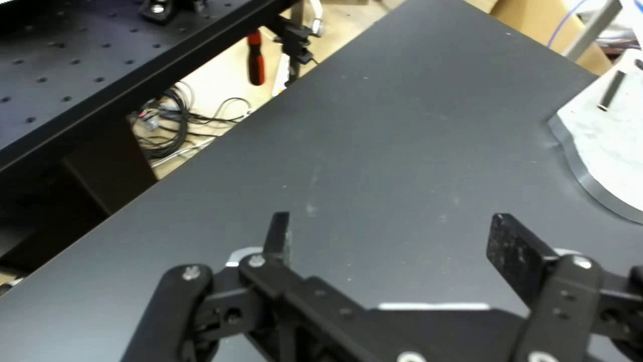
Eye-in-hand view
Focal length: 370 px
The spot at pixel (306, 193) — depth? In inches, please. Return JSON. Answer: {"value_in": 14.0}
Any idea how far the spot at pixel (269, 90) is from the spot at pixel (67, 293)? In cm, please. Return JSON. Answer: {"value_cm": 125.2}
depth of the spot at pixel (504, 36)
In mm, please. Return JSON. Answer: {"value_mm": 532}
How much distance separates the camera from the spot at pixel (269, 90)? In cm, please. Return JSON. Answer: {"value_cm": 145.2}
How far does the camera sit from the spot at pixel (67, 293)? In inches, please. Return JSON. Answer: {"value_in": 11.1}
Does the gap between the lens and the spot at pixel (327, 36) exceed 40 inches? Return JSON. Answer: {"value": true}
